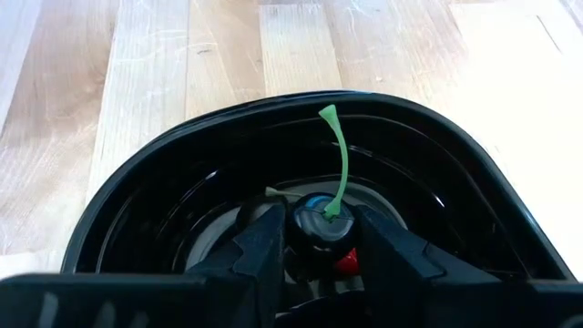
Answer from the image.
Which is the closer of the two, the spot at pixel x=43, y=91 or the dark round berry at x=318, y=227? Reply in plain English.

The dark round berry at x=318, y=227, it seems.

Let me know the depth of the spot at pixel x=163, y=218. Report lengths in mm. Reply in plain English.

Roughly 118 mm.

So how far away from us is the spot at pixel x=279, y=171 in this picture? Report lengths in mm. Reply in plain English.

I'd estimate 137 mm.

